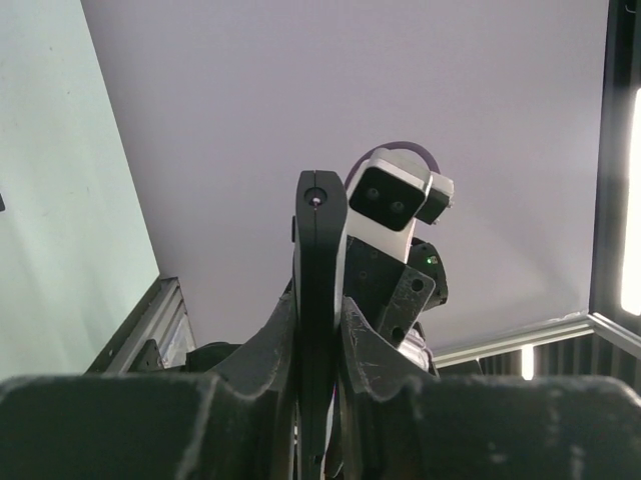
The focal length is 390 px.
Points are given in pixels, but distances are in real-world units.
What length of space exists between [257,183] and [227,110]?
0.454ft

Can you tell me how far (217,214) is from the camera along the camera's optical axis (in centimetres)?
74.1

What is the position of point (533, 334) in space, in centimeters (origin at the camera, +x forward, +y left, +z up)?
(91.6, -49.4, -21.5)

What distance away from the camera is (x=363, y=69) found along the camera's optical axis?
0.696m

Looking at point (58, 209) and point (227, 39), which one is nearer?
point (58, 209)

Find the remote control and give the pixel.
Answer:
(321, 230)

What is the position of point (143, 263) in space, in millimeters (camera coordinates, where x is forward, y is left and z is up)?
(619, 286, -32)

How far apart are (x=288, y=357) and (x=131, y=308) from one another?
20.90 inches

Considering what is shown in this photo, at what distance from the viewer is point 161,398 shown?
3.3cm

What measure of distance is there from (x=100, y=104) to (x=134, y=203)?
0.507ft

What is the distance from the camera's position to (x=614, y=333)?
857mm

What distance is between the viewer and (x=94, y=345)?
430 millimetres

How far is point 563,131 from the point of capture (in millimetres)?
778

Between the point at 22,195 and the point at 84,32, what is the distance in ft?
1.081

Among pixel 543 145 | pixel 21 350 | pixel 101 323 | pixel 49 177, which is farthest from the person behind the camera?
pixel 543 145

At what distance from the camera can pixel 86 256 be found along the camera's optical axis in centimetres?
44.9

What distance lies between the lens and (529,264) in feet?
2.828

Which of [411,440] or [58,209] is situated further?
[58,209]
